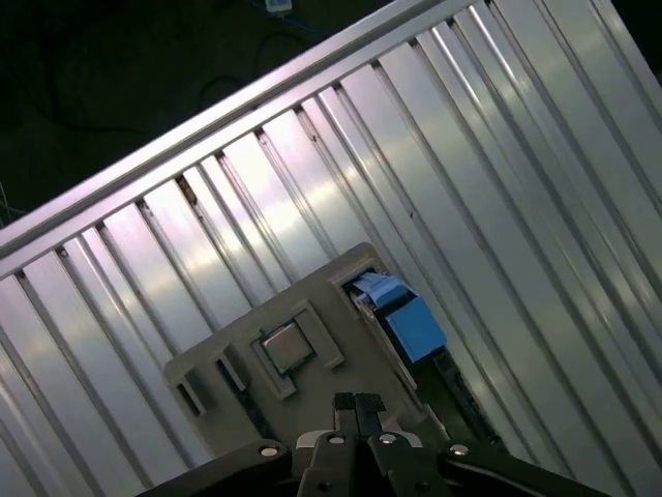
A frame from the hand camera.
distance from the chip near x=286, y=346 to the spot at pixel x=79, y=137 is roughly 116.5 cm
distance from the spot at pixel x=520, y=250 to the spot at pixel x=307, y=415 is roughly 23.7 cm
distance from the spot at pixel x=89, y=145 to the spot at pixel x=429, y=96 is roughly 114.6 cm
distance from the spot at pixel x=69, y=174 to the spot at pixel x=120, y=424 is roughly 107.5 cm
The range from the camera to the chip near x=286, y=346 is 33.8 cm.
From the look of it, the spot at pixel x=520, y=250 is 36.5 cm from the camera.
